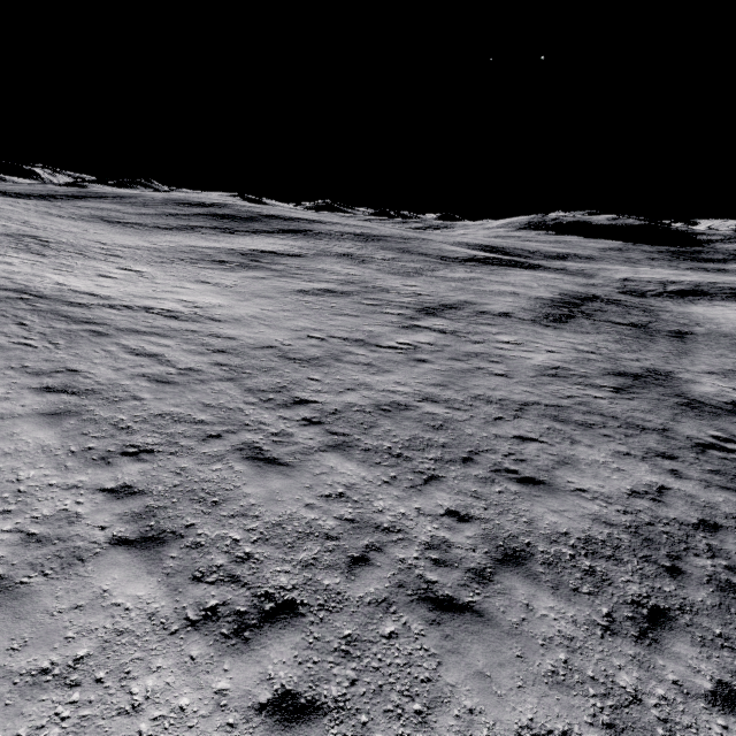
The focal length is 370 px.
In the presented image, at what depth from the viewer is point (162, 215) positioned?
59094mm

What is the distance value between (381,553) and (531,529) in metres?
3.14

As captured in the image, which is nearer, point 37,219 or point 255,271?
point 255,271

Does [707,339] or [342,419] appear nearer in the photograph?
[342,419]

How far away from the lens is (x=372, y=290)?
2716 cm

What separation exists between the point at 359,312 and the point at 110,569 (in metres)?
17.3

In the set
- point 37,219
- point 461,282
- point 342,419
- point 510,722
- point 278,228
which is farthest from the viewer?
point 278,228

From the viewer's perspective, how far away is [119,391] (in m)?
8.78

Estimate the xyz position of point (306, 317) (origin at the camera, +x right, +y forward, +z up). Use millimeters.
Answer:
(-3062, 18312, 2489)

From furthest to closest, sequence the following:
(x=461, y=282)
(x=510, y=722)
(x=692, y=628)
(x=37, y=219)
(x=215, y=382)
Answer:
(x=37, y=219) > (x=461, y=282) > (x=215, y=382) > (x=692, y=628) > (x=510, y=722)

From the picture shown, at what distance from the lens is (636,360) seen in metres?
18.7

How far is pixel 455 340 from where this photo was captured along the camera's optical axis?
17984mm

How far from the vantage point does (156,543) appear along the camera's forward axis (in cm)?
536

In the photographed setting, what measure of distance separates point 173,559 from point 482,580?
4684 mm

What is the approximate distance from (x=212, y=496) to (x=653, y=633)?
23.9 ft

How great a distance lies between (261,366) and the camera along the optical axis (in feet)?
38.9

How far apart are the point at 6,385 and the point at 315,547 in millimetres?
7808

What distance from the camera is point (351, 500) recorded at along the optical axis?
22.8 ft

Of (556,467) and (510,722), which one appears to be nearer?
(510,722)

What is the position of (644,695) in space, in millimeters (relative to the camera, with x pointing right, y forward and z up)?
(3558, 4734, -4209)

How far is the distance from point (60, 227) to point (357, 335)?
3887cm

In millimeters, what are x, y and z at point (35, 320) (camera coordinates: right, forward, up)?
(-10687, 11812, 1532)

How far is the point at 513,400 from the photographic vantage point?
1249cm
